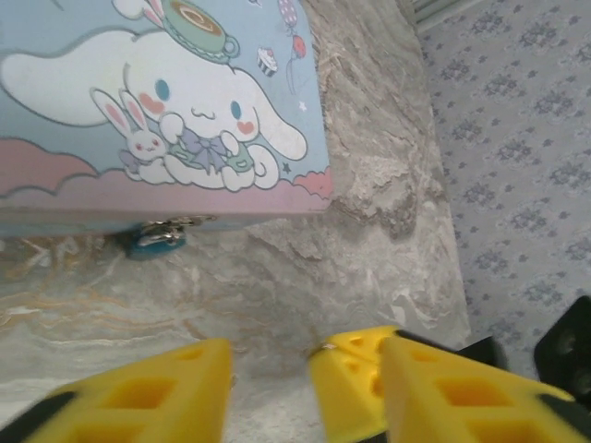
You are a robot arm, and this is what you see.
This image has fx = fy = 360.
the spot at pixel 91,210 camera depth = 0.11 metres.
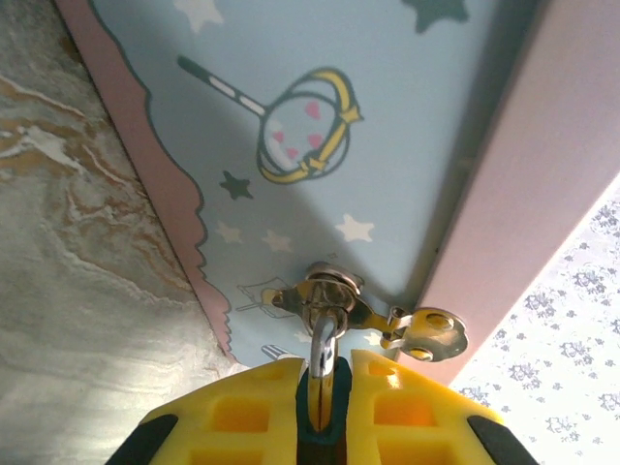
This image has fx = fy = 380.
the spot at pixel 430,243 camera depth = 0.07 metres.
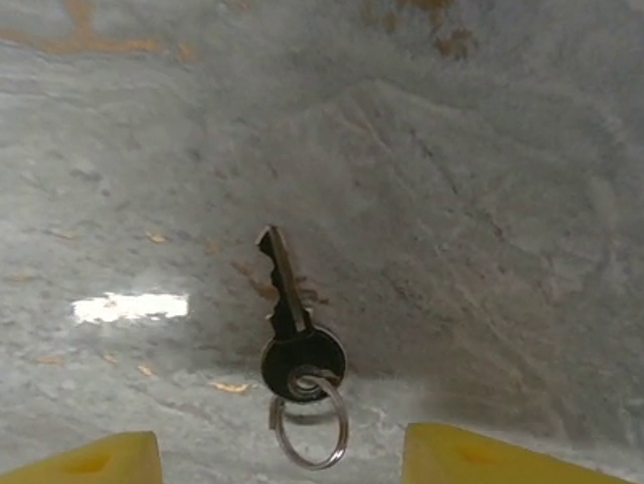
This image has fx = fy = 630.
the spot at pixel 339,269 camera depth = 0.10 metres.
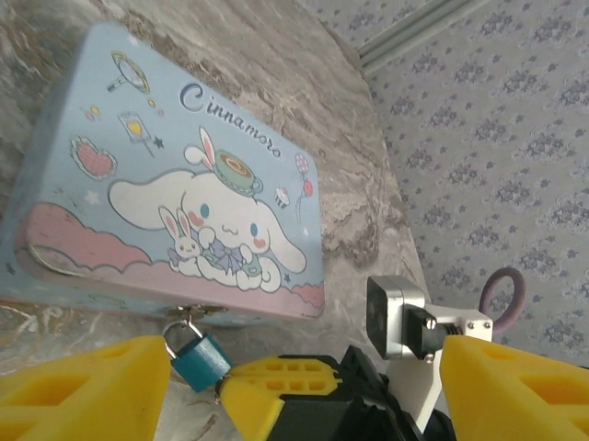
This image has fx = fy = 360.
the spot at pixel 155,218 camera depth = 0.17 metres.
